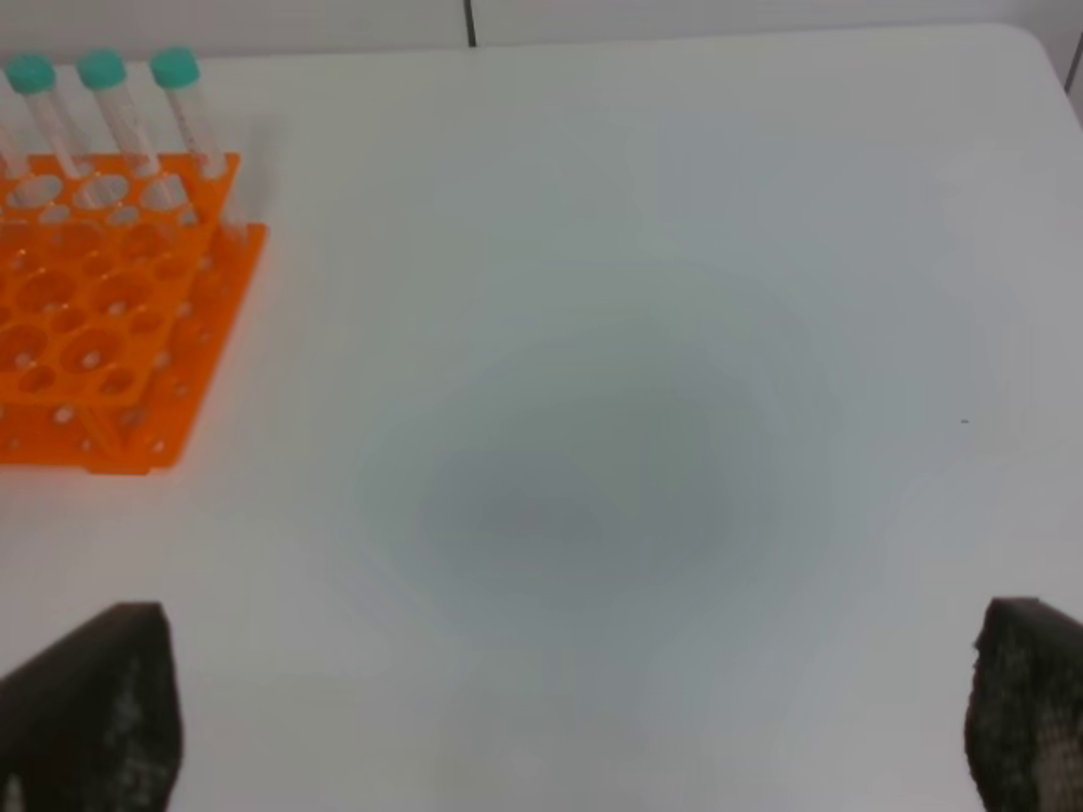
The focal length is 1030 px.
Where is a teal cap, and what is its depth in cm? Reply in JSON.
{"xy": [175, 66], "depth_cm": 46.7}
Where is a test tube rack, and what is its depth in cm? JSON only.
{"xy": [122, 291], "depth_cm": 47.4}
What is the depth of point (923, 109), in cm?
60.7
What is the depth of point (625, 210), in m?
0.562
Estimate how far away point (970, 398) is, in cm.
46.4
